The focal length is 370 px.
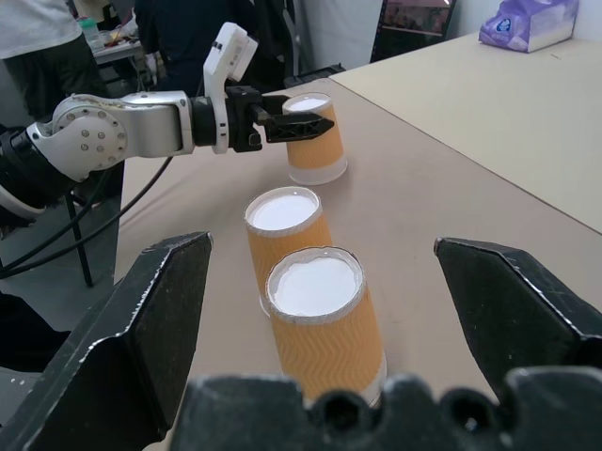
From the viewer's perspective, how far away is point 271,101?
0.417 meters

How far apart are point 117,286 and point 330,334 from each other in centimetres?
13.3

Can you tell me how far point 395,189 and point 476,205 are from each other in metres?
0.083

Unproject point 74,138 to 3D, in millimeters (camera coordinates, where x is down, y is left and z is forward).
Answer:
(-76, 192, 330)

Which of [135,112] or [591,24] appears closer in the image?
[135,112]

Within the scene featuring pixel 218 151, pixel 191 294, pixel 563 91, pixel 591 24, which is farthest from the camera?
pixel 591 24

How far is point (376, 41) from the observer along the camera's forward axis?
1268 millimetres

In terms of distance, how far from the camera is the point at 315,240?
0.826 feet

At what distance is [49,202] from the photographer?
0.356 m

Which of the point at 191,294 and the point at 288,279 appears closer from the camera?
the point at 191,294

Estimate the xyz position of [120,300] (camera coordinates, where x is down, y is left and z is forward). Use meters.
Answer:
(0.013, 0.029, 0.064)

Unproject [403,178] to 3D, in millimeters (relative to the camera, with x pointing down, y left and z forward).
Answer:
(-50, -125, 417)

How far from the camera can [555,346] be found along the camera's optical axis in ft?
0.203

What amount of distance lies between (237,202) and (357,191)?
137 mm

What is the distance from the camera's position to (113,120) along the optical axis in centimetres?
33.9

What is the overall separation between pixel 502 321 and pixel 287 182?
0.385 m

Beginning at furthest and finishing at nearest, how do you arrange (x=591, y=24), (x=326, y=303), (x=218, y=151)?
(x=591, y=24)
(x=218, y=151)
(x=326, y=303)

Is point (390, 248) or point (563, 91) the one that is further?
point (563, 91)

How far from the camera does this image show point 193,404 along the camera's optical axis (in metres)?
0.048

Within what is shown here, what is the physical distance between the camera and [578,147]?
40.6 cm

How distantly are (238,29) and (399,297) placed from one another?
280 mm

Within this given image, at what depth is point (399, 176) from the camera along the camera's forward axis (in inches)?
16.69

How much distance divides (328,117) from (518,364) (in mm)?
368
